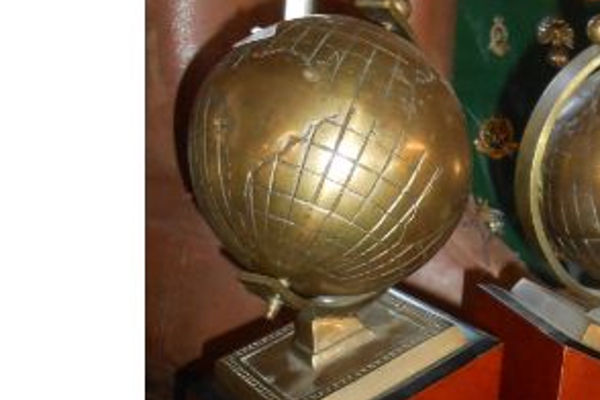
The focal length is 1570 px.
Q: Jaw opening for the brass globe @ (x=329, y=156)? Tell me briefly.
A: Measured across, the brass globe @ (x=329, y=156) comes to 9.7 cm.
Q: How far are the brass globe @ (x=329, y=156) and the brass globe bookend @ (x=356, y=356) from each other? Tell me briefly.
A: distance from the brass globe @ (x=329, y=156) to the brass globe bookend @ (x=356, y=356) is roughly 9.3 cm
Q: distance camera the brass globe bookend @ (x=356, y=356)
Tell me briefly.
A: The brass globe bookend @ (x=356, y=356) is at a depth of 58.3 cm.
